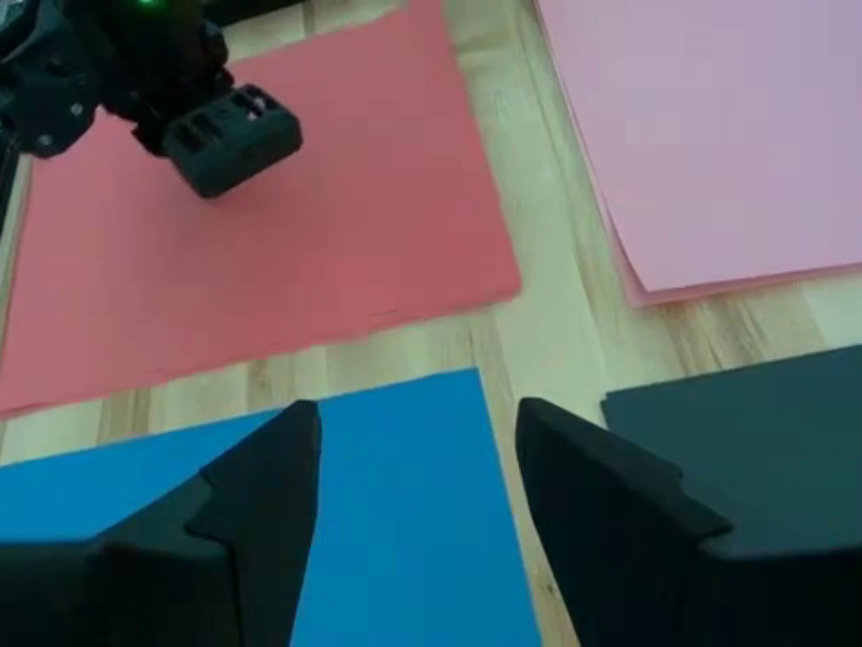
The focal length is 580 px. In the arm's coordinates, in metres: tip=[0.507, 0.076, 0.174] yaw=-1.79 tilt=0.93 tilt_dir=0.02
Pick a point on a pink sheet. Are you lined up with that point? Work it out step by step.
Pink sheet: at (765, 124)
Going straight down, the gripper lands at: (515, 564)
Offset right in the picture ≈ 0.153 m
Offset up in the picture ≈ 0.198 m
Picture right, in the arm's axes = (cos(yaw), sin(yaw)) = (cos(-1.79), sin(-1.79)) = (-0.217, -0.976)
Picture up, in the arm's axes = (-sin(yaw), cos(yaw)) = (0.976, -0.217)
Move = offset right * picture right + offset up * picture up = 0.153 * (-0.217, -0.976) + 0.198 * (0.976, -0.217) = (0.160, -0.192) m
Target = tip + move = (0.507, 0.076) + (0.160, -0.192) = (0.667, -0.116) m
Distance to move = sqrt(0.160^2 + (-0.192)^2) = 0.250 m
Lined up (within 0.02 m)? 0.250 >= 0.02, so no
